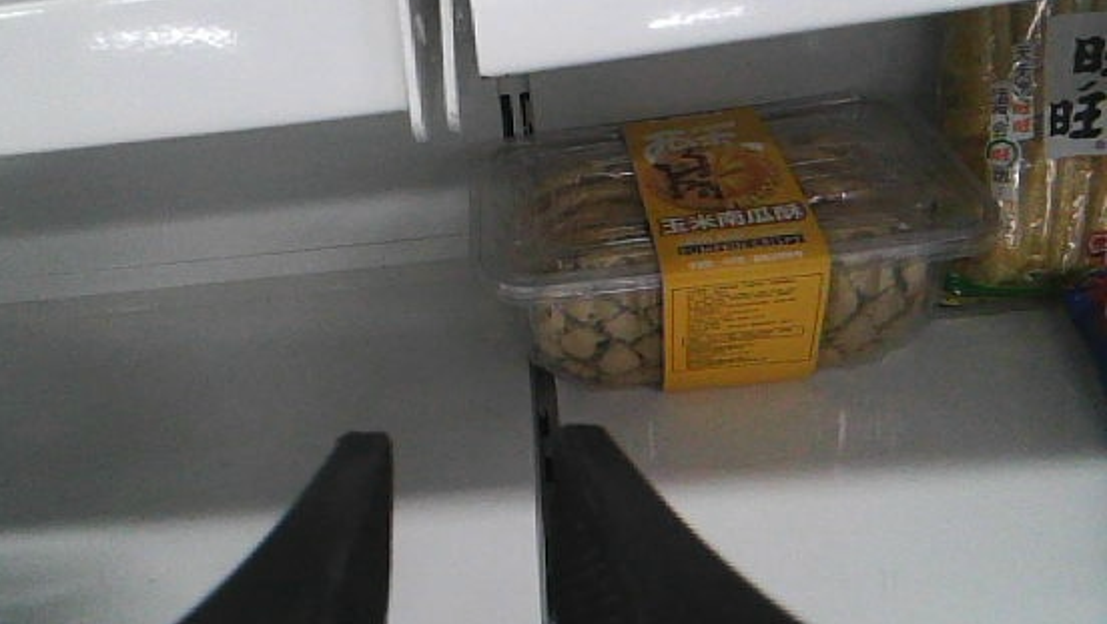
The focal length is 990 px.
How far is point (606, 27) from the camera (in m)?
0.174
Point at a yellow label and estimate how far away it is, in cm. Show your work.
Pixel: (726, 235)
Edges: (658, 259), (822, 234)
Apparent size = √((822 − 658)² + (259 − 234)²) = 166 px
Actual size ≈ 7.4 cm
Depth = focal length × actual size ÷ apparent size = 990 × 7.4 ÷ 166 = 44.1 cm
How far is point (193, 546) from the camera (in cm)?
47.2
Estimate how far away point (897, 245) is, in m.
0.436
